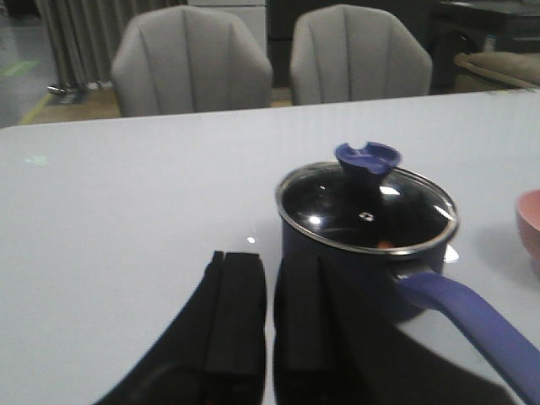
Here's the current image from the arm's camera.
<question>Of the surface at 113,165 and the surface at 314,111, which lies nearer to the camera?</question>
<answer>surface at 113,165</answer>
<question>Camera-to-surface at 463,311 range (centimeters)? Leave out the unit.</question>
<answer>26.3</answer>
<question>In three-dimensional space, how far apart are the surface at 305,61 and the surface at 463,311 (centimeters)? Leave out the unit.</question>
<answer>116.4</answer>
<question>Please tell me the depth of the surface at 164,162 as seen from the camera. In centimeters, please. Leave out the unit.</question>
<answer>69.5</answer>
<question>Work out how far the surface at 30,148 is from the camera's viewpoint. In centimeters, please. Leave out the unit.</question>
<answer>73.8</answer>
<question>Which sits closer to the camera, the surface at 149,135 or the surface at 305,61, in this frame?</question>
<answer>surface at 149,135</answer>
